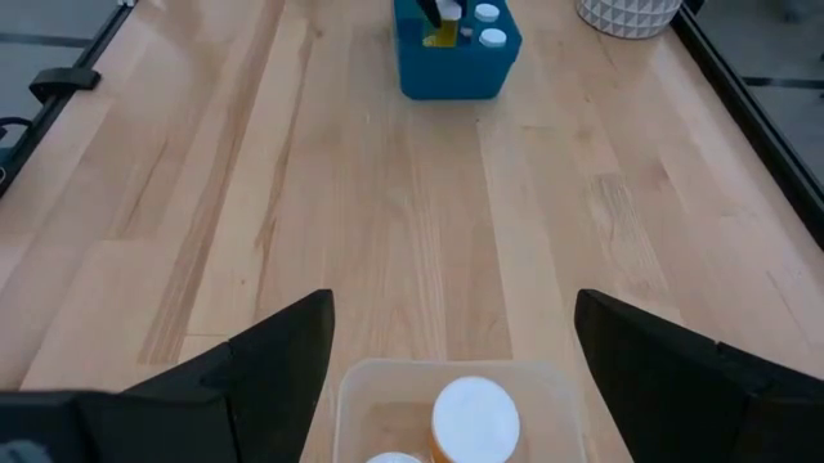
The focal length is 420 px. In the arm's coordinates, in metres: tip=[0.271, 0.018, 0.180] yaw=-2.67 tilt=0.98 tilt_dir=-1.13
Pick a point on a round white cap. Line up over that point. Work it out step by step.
Round white cap: at (477, 423)
Spot straight below the gripper: (419, 437)
Error right in the picture: about 0.025 m
Error up in the picture: about -0.005 m (measured parallel to the ground, though from here the point appears above the landing spot)
Picture right, in the arm's axes = (cos(yaw), sin(yaw)) = (cos(-2.67), sin(-2.67)) = (-0.891, -0.454)
Picture up, in the arm's axes = (-sin(yaw), cos(yaw)) = (0.454, -0.891)
Move = error right * picture right + error up * picture up = 0.025 * (-0.891, -0.454) + (-0.005) * (0.454, -0.891) = (-0.025, -0.007) m
Target = tip + move = (0.271, 0.018) + (-0.025, -0.007) = (0.246, 0.011) m
Distance to move = sqrt((-0.025)^2 + (-0.007)^2) = 0.026 m
Lined up before the move (within 0.02 m)? 0.026 >= 0.02, so no
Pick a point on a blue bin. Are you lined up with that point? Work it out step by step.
Blue bin: at (458, 72)
Spot straight below the gripper: (419, 437)
Error right in the picture: about 0.041 m
Error up in the picture: about 0.332 m
Picture right, in the arm's axes = (cos(yaw), sin(yaw)) = (cos(-2.67), sin(-2.67)) = (-0.891, -0.454)
Picture up, in the arm's axes = (-sin(yaw), cos(yaw)) = (0.454, -0.891)
Move = error right * picture right + error up * picture up = 0.041 * (-0.891, -0.454) + 0.332 * (0.454, -0.891) = (0.114, -0.314) m
Target = tip + move = (0.271, 0.018) + (0.114, -0.314) = (0.385, -0.296) m
Distance to move = sqrt(0.114^2 + (-0.314)^2) = 0.334 m
Lined up (within 0.02 m)? 0.334 >= 0.02, so no
